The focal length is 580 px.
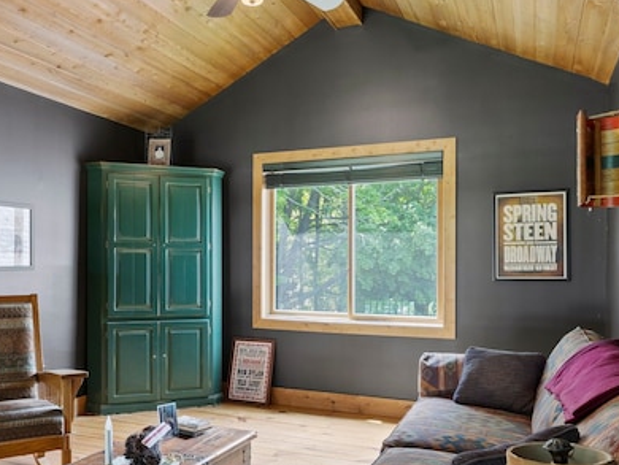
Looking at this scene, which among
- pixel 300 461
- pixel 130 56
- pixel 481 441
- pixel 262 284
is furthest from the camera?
pixel 262 284

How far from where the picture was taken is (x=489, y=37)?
4656mm

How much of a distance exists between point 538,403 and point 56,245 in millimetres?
3867

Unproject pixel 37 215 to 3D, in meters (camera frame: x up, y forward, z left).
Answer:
(0.15, 4.64, 2.25)

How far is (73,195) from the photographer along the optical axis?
5032mm

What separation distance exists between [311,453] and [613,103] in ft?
10.3

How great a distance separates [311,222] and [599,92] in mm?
2490

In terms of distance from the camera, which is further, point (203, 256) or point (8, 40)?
point (203, 256)

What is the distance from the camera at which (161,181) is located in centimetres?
521

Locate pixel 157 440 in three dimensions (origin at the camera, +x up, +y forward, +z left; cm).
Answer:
(-93, 248, 68)

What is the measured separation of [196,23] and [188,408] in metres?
3.30

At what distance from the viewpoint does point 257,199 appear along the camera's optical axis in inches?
219

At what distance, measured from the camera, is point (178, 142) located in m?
5.87

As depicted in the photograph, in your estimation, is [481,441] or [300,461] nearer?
[481,441]

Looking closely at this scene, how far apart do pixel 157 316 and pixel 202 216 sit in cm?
101

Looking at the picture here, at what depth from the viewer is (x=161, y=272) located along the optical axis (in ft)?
16.8

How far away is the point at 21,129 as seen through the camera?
14.9 feet

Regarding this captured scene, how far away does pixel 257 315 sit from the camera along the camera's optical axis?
18.1ft

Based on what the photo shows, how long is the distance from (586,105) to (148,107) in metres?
3.70

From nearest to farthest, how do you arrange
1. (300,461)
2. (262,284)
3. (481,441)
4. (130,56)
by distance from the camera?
(481,441)
(300,461)
(130,56)
(262,284)

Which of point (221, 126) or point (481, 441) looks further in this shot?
point (221, 126)

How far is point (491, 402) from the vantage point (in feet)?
11.3

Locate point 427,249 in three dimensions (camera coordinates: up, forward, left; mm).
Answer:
(-159, 5103, -1005)
